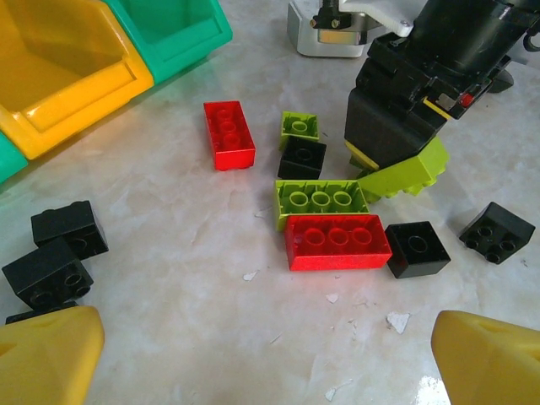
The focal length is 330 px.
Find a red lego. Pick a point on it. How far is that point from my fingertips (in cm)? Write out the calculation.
Where the fingertips would meet: pixel (267, 326), depth ≈ 9.4 cm
Red lego: pixel (233, 147), depth ≈ 26.1 cm
Forward = object depth − fingertip depth = 26.1 − 9.4 = 16.7 cm
Right of the fingertips ≈ -2.5 cm
Down from the fingertips ≈ -8.0 cm
Straight-line distance = √(forward² + right² + down²) = √(16.7² + (-2.5)² + (-8.0)²) = 18.7 cm
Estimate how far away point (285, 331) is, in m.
0.196
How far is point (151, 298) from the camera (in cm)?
20.0
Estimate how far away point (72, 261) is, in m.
0.176
